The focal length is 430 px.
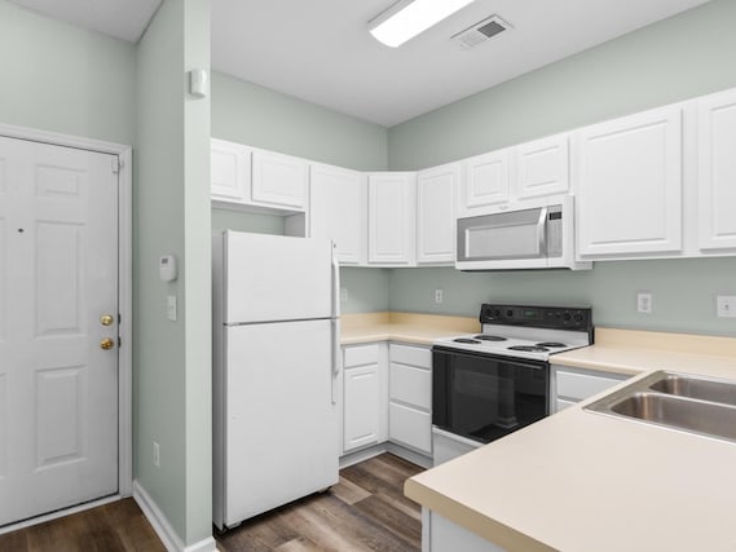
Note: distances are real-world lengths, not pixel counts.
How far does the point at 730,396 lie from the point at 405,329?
2.17 meters

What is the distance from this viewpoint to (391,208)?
11.6 feet

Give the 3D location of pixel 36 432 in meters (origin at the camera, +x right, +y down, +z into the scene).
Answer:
(-1.79, 0.85, 2.27)

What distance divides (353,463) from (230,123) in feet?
8.53

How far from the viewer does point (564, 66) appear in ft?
9.57

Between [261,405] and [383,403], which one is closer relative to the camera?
[261,405]

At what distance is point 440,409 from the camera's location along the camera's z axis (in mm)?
2789

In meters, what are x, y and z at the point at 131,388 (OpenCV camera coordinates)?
(-1.43, 0.68, 2.54)

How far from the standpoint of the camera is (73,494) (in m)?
2.37

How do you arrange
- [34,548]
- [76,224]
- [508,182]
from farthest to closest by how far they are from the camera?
[508,182] > [76,224] > [34,548]

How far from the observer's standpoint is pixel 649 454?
0.98 metres

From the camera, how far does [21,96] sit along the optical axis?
2.23 m

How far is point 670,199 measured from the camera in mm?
2186

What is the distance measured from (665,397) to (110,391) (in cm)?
274

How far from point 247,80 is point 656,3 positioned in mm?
2585

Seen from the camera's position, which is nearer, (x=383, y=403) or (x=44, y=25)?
(x=44, y=25)

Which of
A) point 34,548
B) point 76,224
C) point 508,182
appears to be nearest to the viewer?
point 34,548

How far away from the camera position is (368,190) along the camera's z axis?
11.6ft

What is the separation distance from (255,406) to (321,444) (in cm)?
54

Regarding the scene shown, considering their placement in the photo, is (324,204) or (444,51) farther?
(324,204)

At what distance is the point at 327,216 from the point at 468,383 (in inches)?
63.3

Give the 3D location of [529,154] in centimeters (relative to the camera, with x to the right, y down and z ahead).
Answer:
(103, -77, 276)

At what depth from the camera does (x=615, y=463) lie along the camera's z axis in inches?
36.2
